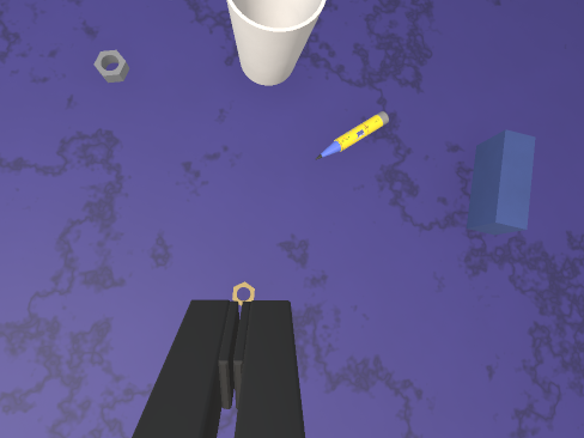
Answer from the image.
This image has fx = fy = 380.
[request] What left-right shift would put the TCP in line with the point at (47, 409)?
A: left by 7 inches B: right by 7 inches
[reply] A: left by 7 inches
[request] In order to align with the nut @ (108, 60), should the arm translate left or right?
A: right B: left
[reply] B: left
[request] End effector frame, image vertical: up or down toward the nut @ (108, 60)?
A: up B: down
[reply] A: up
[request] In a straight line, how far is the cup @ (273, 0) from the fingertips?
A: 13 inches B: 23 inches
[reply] A: 13 inches
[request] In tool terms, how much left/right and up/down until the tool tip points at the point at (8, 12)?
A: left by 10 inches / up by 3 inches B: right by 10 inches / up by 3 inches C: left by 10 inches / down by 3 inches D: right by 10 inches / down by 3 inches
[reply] A: left by 10 inches / up by 3 inches
